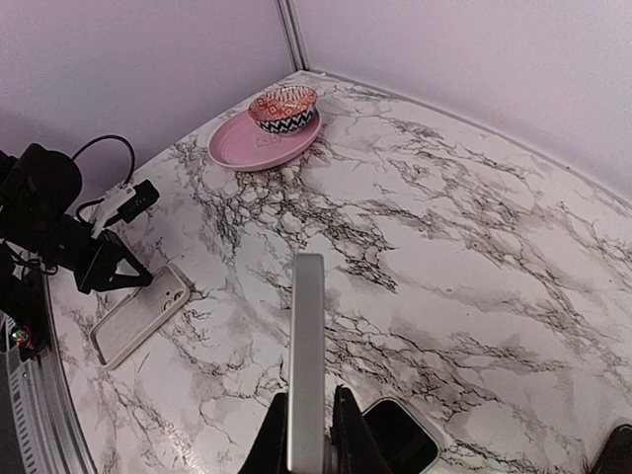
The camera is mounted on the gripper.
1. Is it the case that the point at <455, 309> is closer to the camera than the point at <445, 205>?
Yes.
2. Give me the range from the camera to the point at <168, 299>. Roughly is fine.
397 millimetres.
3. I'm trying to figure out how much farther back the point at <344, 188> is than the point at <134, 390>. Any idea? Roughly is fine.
136 millimetres.
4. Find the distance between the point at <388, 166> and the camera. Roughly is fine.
468 millimetres.
